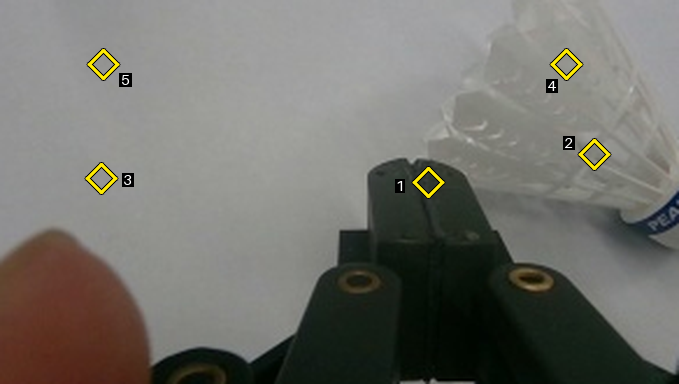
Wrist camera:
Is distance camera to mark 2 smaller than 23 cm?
Yes
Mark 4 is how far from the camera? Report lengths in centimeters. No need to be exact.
10 cm
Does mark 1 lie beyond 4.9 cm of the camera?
Yes
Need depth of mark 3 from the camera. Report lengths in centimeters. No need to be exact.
16 cm
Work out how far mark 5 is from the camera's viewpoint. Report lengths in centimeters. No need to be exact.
18 cm
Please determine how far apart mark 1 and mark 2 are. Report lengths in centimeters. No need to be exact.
4 cm
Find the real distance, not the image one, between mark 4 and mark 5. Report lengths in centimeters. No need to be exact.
15 cm
